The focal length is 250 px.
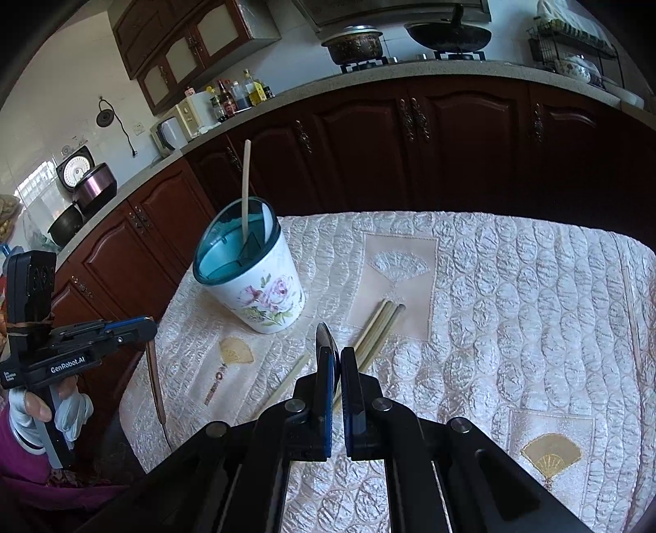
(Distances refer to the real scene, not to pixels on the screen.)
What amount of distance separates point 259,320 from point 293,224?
0.585 ft

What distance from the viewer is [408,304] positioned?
0.290m

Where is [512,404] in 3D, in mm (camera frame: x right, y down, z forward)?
(169, 106, 173)

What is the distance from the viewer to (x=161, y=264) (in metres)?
1.122

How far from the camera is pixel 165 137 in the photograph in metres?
1.055

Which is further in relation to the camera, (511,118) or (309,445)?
(511,118)

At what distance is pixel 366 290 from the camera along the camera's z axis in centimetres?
32.2

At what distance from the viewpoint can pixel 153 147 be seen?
52.80 inches

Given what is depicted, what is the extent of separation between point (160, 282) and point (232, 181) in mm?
657

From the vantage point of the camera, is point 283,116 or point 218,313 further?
point 283,116

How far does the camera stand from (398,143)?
0.779 m

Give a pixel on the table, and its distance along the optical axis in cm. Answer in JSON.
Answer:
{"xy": [513, 308], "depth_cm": 23.2}

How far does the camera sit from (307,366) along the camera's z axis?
0.279 m

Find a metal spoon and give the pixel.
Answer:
(326,340)

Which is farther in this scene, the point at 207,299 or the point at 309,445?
the point at 207,299

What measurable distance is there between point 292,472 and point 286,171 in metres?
1.101

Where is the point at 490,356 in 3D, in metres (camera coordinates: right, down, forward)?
(0.163, 0.067, 0.215)

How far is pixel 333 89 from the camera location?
0.668m

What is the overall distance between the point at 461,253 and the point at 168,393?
445 mm
